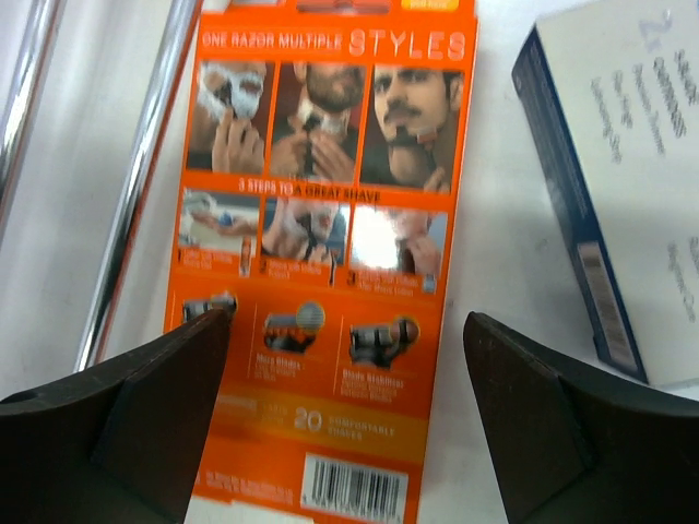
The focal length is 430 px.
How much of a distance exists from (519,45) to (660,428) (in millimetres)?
143

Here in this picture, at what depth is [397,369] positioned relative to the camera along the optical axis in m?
0.14

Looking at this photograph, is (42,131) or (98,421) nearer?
(98,421)

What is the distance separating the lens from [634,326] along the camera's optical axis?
11.8cm

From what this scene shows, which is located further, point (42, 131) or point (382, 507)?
point (42, 131)

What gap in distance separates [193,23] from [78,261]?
11.3cm

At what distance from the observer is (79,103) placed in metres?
0.19

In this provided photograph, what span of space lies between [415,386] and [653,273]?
7.7 centimetres

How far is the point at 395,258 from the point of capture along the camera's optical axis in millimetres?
142

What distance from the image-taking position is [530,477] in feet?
0.31

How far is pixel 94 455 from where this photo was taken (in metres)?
0.07

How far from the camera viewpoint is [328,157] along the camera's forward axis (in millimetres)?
145

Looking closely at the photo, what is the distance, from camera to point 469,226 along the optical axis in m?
0.16

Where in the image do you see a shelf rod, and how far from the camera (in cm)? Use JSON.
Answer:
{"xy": [133, 186], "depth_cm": 17.3}

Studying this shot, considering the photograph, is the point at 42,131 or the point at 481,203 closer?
the point at 481,203

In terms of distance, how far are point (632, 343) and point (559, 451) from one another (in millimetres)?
58

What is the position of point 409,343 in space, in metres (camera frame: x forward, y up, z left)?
(0.141, -0.027, -0.020)

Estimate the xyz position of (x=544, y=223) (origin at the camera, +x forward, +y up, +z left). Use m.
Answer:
(0.154, 0.013, -0.071)
